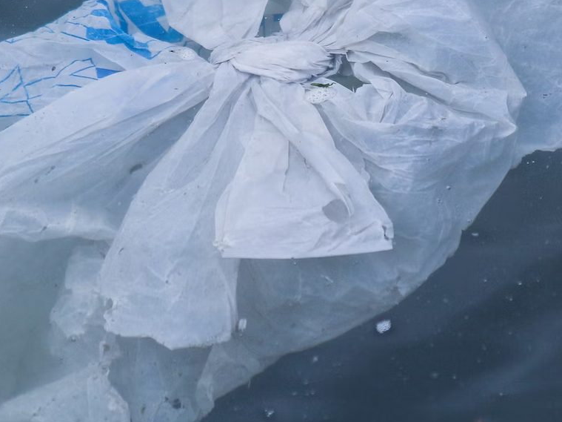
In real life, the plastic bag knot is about 5.6 centimetres long.
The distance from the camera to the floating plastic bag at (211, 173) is 44.5 centimetres.
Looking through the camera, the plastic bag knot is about 46.4 centimetres away.
